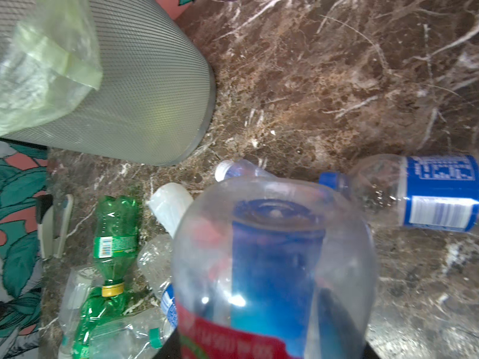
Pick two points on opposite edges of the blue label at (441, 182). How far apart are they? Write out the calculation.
Physical span ~ 5.3 cm
Edge pixels: (441, 156), (443, 229)
Span in the image = sqrt((443 - 441)**2 + (229 - 156)**2) = 73 px
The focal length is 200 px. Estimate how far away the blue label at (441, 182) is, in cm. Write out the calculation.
Depth = focal length * physical span / span in the image = 200 * 5.3 / 73 = 14.5 cm
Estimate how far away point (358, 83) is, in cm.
23.8
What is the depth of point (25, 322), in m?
0.54
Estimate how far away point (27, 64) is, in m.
0.15
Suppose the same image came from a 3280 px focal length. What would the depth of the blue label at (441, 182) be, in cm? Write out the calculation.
Depth = focal length * physical span / span in the image = 3280 * 5.3 / 73 = 238.1 cm
